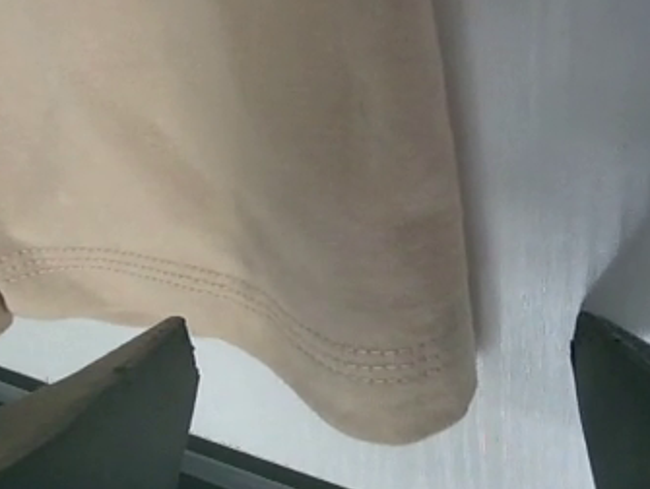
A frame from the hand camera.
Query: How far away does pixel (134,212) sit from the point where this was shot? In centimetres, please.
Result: 19.3 cm
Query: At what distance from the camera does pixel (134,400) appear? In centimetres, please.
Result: 11.5 cm
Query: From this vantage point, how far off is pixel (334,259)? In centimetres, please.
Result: 15.2 cm
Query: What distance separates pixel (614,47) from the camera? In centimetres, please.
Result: 11.2 cm
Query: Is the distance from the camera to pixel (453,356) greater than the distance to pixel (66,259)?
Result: no
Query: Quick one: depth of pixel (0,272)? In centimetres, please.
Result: 21.4 cm
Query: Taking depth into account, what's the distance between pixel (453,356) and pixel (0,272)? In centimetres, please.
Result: 13.1 cm
